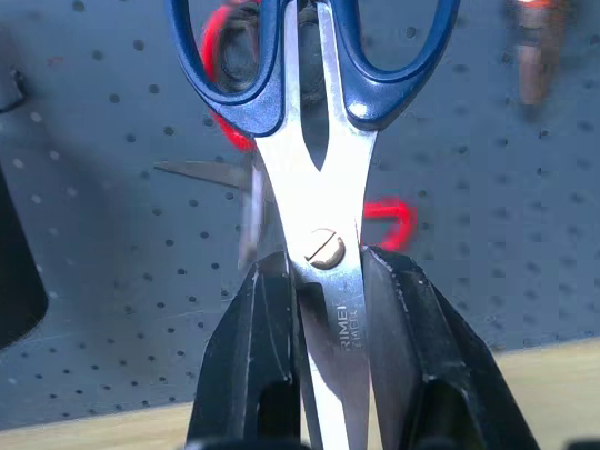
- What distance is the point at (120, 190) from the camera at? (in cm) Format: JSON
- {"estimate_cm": 28.1}
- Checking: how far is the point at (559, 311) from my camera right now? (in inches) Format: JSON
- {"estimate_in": 13.5}
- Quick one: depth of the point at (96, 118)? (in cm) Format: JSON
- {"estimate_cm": 26.1}
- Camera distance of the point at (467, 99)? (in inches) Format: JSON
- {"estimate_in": 10.3}
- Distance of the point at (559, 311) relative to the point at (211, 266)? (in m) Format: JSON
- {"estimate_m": 0.270}
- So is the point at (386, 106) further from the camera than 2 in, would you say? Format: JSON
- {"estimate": true}
